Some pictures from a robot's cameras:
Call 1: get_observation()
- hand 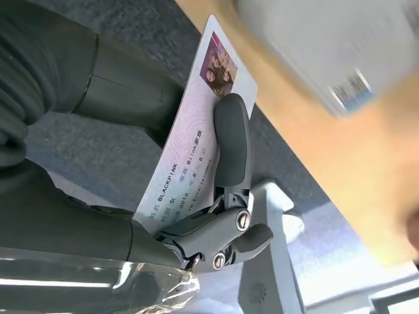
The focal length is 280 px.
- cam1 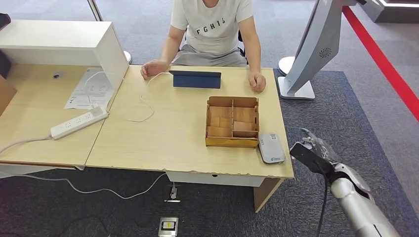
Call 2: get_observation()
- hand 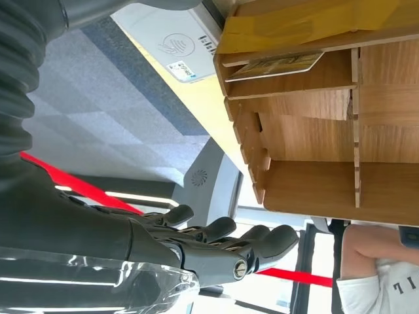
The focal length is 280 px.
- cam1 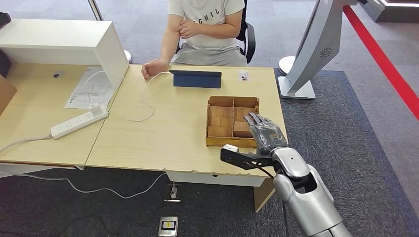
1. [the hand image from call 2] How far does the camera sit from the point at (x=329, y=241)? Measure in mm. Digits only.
3135
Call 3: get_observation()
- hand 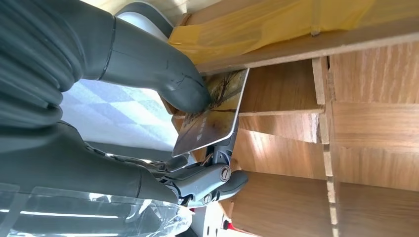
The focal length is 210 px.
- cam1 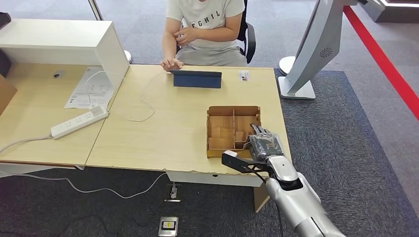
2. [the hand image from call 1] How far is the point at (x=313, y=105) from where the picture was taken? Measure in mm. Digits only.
234
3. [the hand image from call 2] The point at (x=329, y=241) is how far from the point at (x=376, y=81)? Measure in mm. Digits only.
3342
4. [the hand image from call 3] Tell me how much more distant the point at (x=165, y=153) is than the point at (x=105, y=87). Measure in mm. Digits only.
1307
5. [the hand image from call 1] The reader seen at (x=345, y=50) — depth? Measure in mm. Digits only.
170
